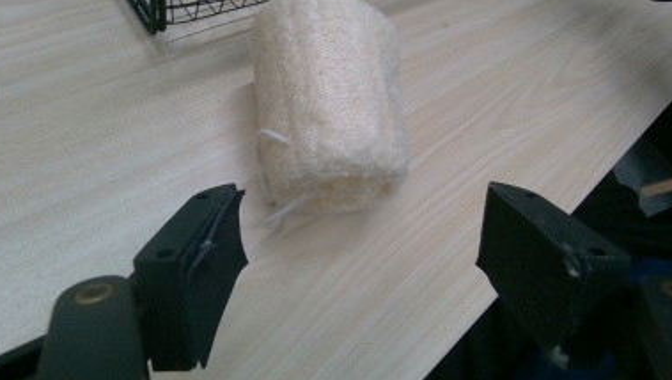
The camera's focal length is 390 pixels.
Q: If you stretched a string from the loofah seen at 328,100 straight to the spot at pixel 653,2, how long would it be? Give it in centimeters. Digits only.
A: 46
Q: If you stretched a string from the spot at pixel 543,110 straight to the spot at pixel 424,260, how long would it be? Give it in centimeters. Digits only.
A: 16
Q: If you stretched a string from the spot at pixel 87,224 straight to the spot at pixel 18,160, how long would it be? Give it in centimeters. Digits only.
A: 4
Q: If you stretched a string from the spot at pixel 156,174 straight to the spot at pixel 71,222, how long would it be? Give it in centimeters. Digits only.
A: 4
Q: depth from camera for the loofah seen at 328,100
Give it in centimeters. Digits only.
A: 14
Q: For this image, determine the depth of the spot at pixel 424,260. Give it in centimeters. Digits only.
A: 20
